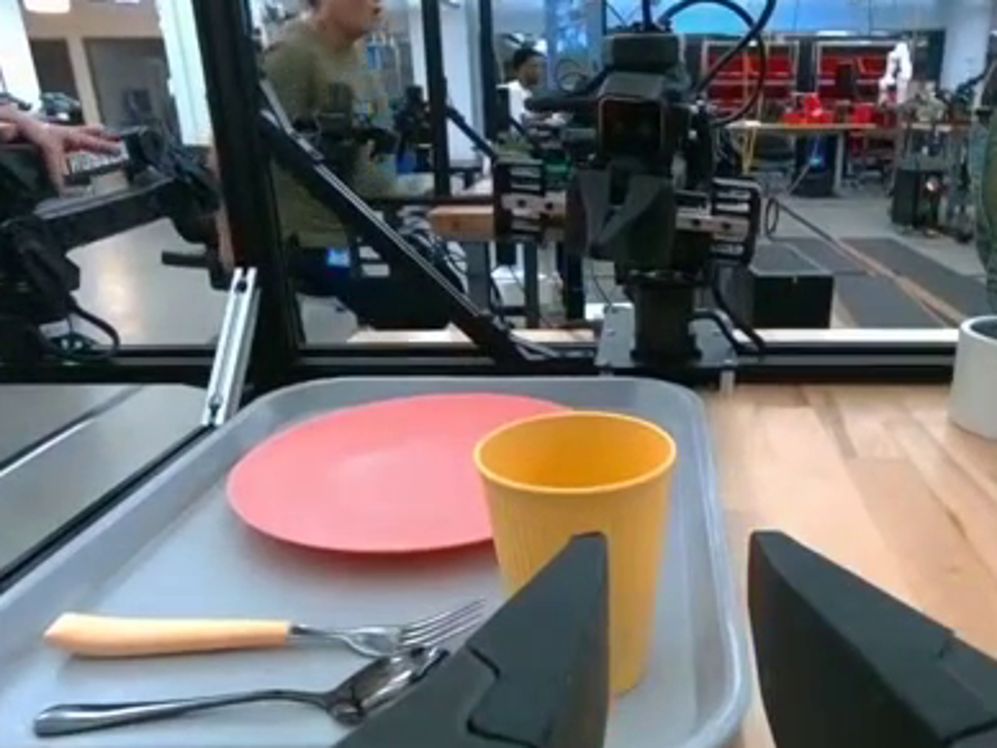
Query: What offset, measured in the gripper's frame, separates the fingertips from the fork near (91, 636)?
(1) 251 millimeters right, 164 millimeters up, 227 millimeters forward (2) 251 millimeters left, 164 millimeters down, 227 millimeters forward (3) 251 millimeters left, 164 millimeters up, 227 millimeters forward (4) 251 millimeters right, 164 millimeters down, 227 millimeters forward
Result: (2)
Query: Check whether the cup near (571, 466) lies right of the TCP.
(1) No (2) Yes
Result: (1)
Query: how far do the fingers have to go forward to get to the cup near (571, 466)
(1) 387 millimeters (2) 248 millimeters
Result: (2)
